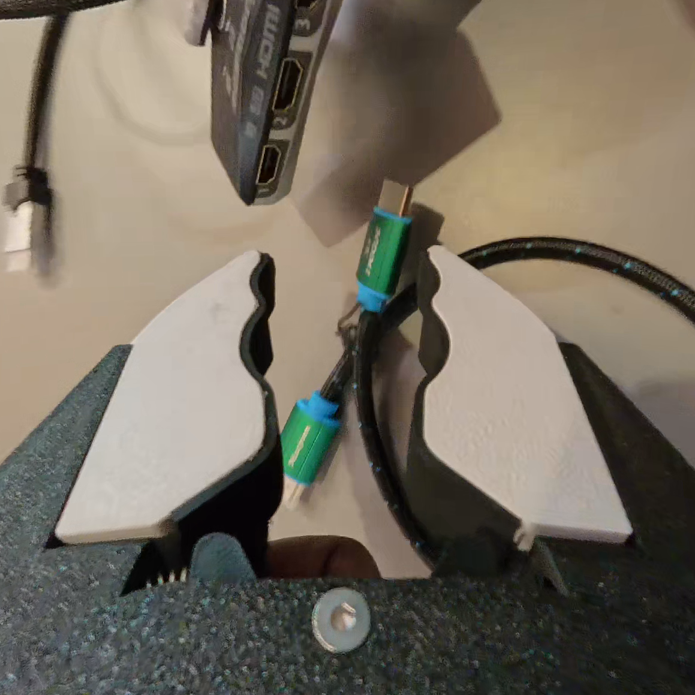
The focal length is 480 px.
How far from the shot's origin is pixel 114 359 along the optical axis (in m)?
0.090

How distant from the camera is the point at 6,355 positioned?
0.913ft

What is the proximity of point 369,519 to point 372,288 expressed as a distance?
0.089 meters

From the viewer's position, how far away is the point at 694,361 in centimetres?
14.2

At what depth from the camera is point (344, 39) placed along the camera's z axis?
0.176 metres

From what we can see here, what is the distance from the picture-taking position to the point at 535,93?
150 millimetres

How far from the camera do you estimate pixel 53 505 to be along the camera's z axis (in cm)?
6.8

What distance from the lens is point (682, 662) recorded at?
55 mm

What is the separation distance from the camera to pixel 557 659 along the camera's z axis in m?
0.051

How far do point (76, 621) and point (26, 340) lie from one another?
0.861 feet

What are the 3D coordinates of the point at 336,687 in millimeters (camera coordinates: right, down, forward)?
(-1, 31, 49)

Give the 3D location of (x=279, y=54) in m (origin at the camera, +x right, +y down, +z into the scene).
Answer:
(-0.016, -0.069, 0.105)

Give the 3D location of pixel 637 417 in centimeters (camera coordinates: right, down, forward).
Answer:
(4.6, 1.0, 7.9)

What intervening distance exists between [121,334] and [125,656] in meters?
0.212

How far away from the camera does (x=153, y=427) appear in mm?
78
